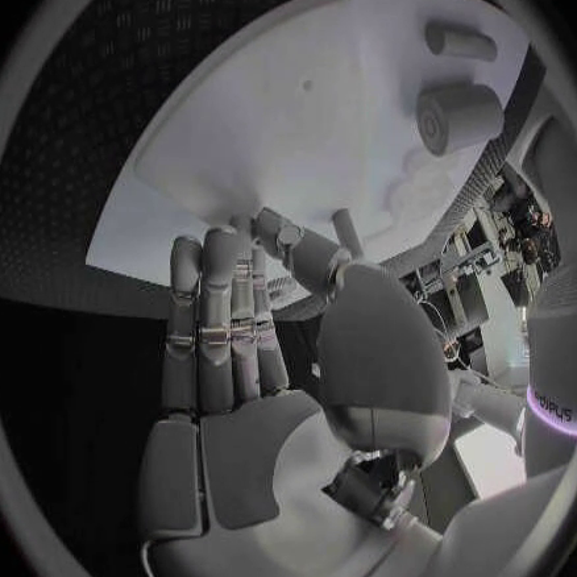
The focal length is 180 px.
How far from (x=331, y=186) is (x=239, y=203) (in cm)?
6.8

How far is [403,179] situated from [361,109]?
9.1 cm

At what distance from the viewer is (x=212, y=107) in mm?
58

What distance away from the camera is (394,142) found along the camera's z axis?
98 millimetres

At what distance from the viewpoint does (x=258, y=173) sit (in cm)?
9.4

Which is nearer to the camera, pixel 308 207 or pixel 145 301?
pixel 308 207

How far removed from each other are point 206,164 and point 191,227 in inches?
2.13

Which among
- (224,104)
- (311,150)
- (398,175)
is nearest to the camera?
(224,104)

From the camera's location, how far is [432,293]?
1.076 metres

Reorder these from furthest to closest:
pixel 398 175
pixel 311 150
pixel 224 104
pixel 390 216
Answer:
pixel 390 216
pixel 398 175
pixel 311 150
pixel 224 104

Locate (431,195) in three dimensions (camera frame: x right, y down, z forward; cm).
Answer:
(17.6, -9.2, 16.3)

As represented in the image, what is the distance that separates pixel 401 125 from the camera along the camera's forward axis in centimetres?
8.6

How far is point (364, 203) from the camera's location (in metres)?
0.157

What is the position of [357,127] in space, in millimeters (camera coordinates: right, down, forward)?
(42, -79, 85)

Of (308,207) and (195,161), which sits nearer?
(195,161)

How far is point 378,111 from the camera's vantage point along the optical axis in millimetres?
77

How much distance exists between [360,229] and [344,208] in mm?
71

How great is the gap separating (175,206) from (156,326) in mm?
256

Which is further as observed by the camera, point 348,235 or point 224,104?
point 348,235

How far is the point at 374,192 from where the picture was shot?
5.76 inches

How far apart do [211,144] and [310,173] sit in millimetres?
62

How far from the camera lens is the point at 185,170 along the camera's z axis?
7.5cm

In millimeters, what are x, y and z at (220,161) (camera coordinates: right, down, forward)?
(-36, -54, 79)
